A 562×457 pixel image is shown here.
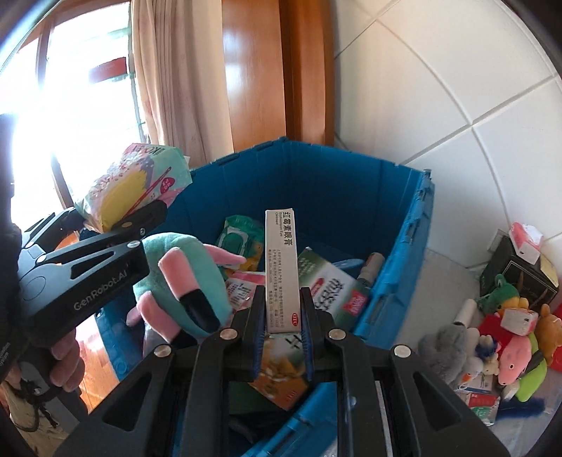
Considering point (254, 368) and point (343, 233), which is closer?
point (254, 368)

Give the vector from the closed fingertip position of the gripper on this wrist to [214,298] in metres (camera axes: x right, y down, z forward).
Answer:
(-0.050, 0.009, 0.023)

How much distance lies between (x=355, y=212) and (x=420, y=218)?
0.997 feet

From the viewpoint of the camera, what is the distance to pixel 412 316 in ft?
1.405

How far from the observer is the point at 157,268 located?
0.468ft

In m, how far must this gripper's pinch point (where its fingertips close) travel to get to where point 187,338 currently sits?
0.074

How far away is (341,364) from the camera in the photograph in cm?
6.1

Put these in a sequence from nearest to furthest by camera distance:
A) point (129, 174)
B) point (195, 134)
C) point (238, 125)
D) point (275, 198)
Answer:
point (129, 174), point (275, 198), point (238, 125), point (195, 134)

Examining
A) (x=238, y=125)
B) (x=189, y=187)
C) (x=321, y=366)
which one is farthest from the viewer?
(x=238, y=125)

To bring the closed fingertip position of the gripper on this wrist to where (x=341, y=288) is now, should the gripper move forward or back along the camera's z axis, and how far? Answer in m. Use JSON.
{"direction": "forward", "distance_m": 0.072}

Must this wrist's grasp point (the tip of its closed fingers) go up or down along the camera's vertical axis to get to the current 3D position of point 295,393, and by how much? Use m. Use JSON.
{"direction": "down", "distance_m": 0.089}

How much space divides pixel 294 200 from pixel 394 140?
36.7 centimetres

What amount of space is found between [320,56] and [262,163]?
376mm

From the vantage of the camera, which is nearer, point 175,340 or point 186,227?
point 175,340

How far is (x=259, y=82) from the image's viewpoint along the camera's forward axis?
57.3cm

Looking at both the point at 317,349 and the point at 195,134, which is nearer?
the point at 317,349

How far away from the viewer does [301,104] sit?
579 mm

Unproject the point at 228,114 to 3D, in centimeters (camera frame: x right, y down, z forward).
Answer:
(-28.6, -67.5, 101.6)

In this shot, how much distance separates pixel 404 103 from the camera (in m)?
0.454

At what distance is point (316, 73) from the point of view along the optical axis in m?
0.486

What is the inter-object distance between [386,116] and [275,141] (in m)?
0.349

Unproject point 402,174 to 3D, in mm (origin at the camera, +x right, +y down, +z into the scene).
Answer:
(270, -140, 410)

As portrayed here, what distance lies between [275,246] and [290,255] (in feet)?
0.035

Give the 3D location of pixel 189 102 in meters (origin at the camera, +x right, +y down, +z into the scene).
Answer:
(-0.572, -0.847, 1.070)

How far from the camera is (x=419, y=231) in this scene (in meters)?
0.213

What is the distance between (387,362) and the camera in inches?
2.44

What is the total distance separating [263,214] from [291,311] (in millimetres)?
467
